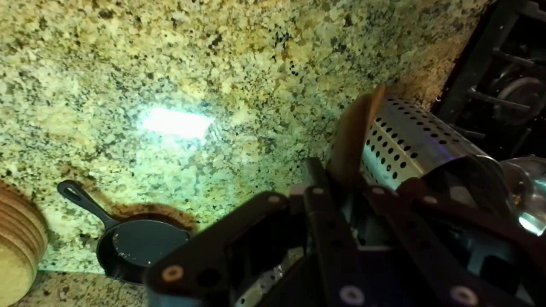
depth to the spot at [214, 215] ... 538 millimetres
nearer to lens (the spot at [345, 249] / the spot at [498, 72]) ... The spot at [345, 249]
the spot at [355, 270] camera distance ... 76 millimetres
